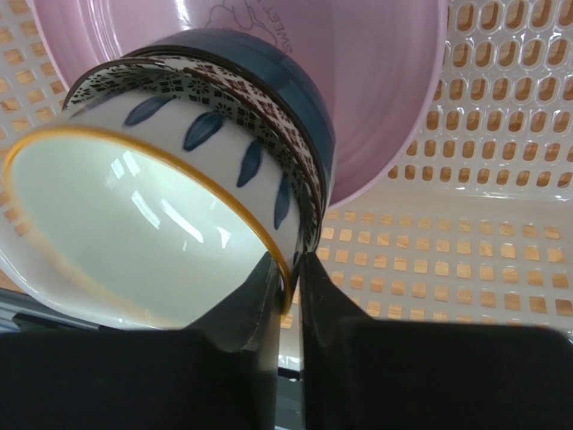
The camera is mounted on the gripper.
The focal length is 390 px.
Q1. If we only count the gripper's forward direction, how far is the white bowl at (135, 233) from the fingertips (cm)? Answer in JSON.
A1. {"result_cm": 1.8}

Q2. What advance is still needed to bring the fingertips level with the pink plate at (367, 80) (cm)? Answer in JSON.
A2. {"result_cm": 9.1}

Q3. Does the end effector need a leftward or rightward shift to align with the white bowl at (135, 233)? Answer in JSON.
A3. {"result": "left"}

Q4. how far forward must the claw go to be level with the dark-patterned bowl at (292, 98)
Report lengths in cm. Answer in JSON.
A4. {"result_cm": 3.5}

Q5. how much left or right till im lined up with the dark-patterned bowl at (292, 98)
Report lengths in cm. Answer in JSON. Use signs: + is right.
A5. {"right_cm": 0.2}

